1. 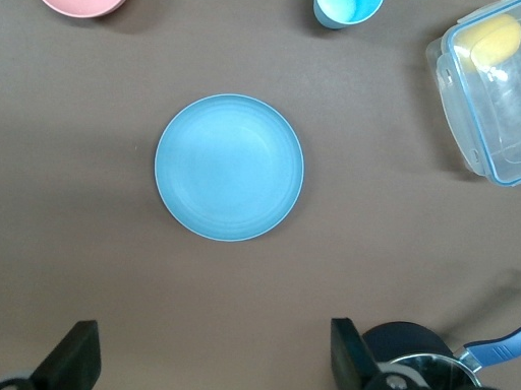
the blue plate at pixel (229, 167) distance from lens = 54.0cm
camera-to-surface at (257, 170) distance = 54.1cm
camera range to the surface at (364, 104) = 53.2cm
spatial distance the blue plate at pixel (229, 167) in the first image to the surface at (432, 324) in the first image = 38.4cm
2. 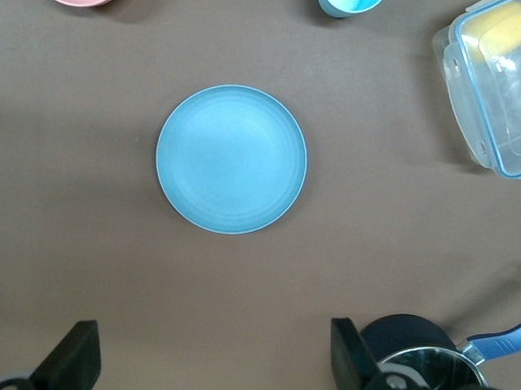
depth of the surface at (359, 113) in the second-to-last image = 53.4cm
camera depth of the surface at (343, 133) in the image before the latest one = 53.9cm
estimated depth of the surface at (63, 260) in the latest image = 57.0cm
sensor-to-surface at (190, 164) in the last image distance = 53.3cm
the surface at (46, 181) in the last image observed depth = 54.2cm
